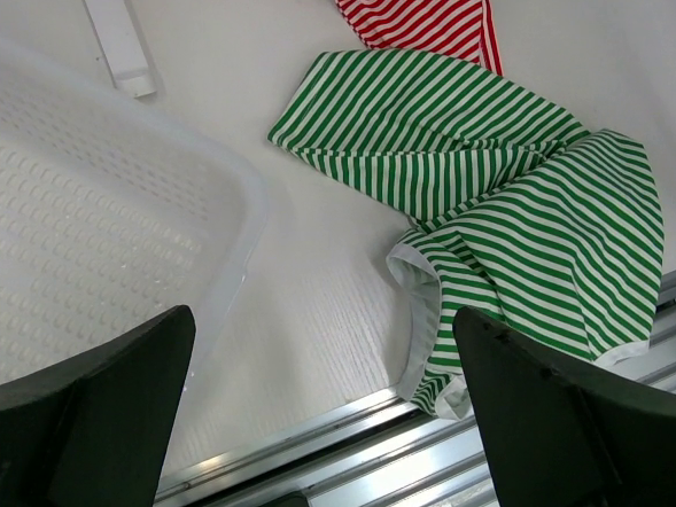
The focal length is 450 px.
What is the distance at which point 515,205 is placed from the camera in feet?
1.106

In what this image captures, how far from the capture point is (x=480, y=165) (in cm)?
37.0

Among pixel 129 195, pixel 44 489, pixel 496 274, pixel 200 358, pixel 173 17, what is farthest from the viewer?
pixel 173 17

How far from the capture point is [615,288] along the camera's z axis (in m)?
0.367

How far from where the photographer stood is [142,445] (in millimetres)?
109

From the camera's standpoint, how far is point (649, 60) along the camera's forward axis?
0.459m

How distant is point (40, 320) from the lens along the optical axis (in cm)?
33.0

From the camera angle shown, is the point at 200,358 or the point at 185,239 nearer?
the point at 200,358

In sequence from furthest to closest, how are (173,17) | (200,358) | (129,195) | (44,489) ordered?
(173,17) > (129,195) > (200,358) > (44,489)

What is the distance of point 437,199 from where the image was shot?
379mm

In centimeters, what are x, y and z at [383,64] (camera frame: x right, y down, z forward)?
(3.9, -16.2, 38.6)

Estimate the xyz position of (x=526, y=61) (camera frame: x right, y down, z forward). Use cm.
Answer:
(18.3, -18.7, 43.7)

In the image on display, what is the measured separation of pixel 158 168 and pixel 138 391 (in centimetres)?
22.8

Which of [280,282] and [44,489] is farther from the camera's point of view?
[280,282]

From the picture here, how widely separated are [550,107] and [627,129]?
10.0cm

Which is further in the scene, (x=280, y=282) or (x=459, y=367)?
(x=280, y=282)

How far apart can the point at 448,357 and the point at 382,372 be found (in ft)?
0.258

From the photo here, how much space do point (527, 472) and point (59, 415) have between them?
0.096 m

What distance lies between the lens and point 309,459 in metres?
0.349

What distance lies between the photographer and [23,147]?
1.139ft

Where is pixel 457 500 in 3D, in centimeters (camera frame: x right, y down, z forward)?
(9.6, 20.0, 35.6)

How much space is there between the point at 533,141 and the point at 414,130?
0.356ft

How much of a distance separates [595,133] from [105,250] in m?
0.422
